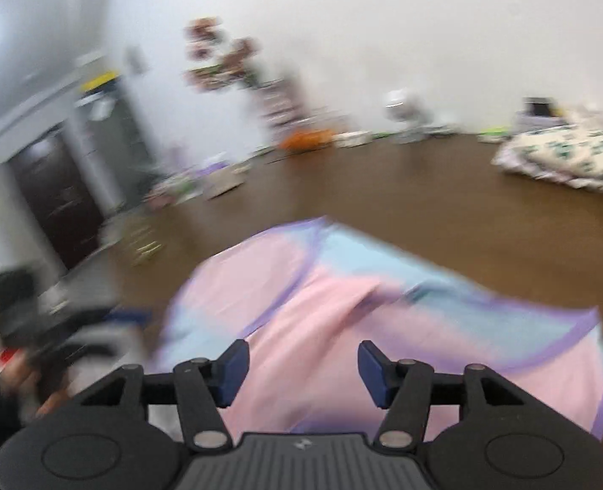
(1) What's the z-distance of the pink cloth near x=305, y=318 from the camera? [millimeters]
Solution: The camera is 278 millimeters from the pink cloth near x=305, y=318.
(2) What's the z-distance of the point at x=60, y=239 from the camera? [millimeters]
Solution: The camera is 3185 millimeters from the point at x=60, y=239.
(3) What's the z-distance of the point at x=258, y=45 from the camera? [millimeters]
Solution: The camera is 963 millimeters from the point at x=258, y=45.
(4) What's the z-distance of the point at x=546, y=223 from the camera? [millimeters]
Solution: The camera is 262 millimeters from the point at x=546, y=223.
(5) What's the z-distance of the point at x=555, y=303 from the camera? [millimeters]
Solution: The camera is 187 millimeters from the point at x=555, y=303.
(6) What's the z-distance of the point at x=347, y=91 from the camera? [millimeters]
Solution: The camera is 828 millimeters from the point at x=347, y=91.
